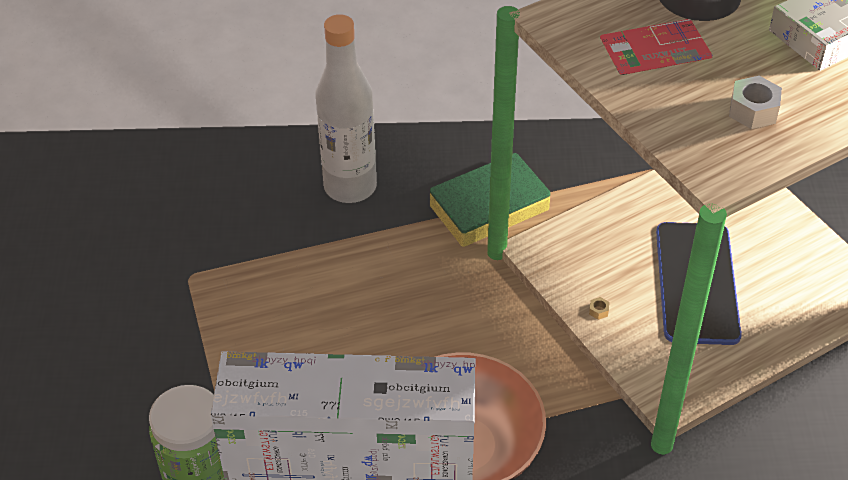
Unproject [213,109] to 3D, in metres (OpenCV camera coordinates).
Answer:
(-0.412, -0.255, 2.691)

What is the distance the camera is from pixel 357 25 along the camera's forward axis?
2855 millimetres

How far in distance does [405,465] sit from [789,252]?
589 millimetres

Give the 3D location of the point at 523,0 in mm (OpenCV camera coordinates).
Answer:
(210, -505, 2904)

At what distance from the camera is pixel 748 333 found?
1389 mm

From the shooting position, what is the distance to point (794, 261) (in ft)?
4.76

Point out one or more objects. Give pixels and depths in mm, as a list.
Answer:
- bottle (345, 117): 1435 mm
- sponge (472, 203): 1492 mm

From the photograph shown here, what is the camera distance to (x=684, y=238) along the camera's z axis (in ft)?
4.80

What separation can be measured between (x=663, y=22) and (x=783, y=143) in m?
0.17

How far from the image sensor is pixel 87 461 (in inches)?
51.70

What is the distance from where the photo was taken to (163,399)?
1.18 meters

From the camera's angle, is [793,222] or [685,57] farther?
[793,222]

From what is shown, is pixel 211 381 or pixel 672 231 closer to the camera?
pixel 211 381

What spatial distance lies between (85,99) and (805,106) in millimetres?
1854

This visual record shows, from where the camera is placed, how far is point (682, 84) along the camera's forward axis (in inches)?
46.10

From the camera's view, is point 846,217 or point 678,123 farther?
point 846,217

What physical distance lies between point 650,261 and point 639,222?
56mm

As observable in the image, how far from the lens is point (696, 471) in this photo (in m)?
1.30
